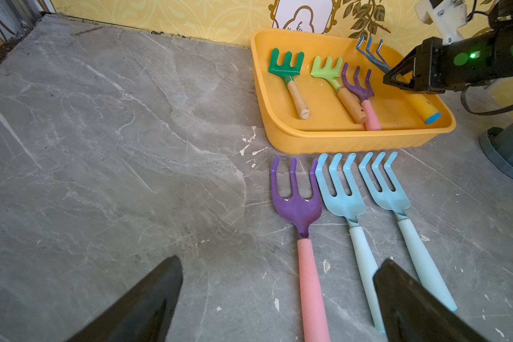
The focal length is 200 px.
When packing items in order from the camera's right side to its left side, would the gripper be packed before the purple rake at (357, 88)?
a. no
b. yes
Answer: a. no
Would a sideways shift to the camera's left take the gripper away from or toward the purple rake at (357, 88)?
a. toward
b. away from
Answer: b. away from
